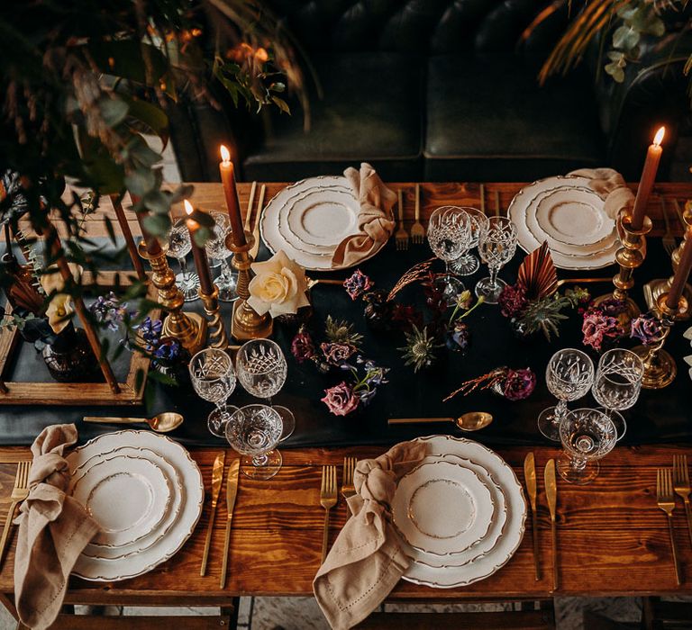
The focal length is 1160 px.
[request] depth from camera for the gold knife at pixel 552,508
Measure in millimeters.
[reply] 2059
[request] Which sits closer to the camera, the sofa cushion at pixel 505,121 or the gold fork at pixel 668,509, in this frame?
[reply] gold fork
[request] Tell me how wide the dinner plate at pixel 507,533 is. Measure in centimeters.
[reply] 24.2
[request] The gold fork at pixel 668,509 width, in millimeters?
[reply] 24
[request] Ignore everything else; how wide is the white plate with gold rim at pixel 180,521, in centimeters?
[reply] 25.8
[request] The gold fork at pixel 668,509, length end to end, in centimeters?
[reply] 21.2
